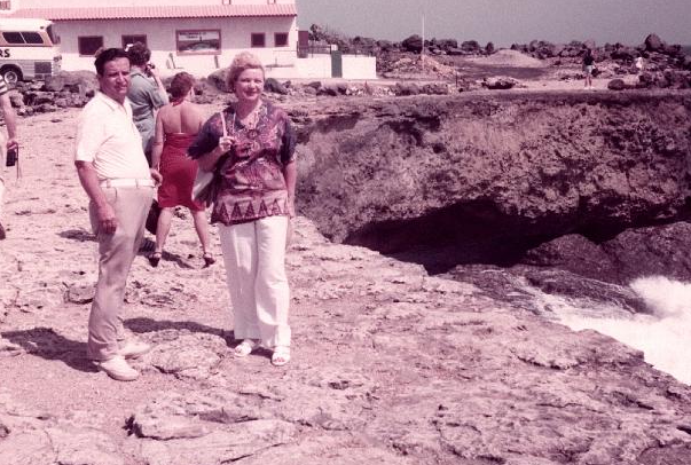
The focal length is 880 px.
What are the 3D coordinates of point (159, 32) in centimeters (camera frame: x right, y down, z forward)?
(-722, -778, 3405)

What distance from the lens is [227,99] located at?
18.4m

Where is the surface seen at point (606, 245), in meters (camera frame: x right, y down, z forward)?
(4.06, 0.20, 13.73)

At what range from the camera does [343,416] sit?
14.6ft

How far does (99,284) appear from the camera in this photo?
4.73m

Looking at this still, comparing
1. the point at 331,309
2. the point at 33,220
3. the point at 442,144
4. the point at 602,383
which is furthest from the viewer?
the point at 442,144

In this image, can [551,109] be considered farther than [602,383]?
Yes

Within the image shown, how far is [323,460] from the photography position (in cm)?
398

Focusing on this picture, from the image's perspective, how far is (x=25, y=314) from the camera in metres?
5.99

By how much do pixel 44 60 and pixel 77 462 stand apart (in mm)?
26783

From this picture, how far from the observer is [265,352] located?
5.30 m

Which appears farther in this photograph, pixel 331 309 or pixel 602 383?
pixel 331 309

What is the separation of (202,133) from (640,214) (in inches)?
355

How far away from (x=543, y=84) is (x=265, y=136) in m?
27.6

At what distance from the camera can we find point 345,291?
6.79 meters

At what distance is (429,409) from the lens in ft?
15.0

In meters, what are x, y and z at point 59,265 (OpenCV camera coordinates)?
(-2.29, 0.26, 7.01)

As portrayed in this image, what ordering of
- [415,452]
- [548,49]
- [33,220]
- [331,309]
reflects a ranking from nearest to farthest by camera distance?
[415,452]
[331,309]
[33,220]
[548,49]

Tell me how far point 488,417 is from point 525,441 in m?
0.28

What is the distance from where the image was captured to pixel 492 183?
11810mm

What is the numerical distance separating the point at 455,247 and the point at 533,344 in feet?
26.0

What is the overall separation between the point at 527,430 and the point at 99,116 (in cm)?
266

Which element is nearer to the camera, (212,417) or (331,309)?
(212,417)
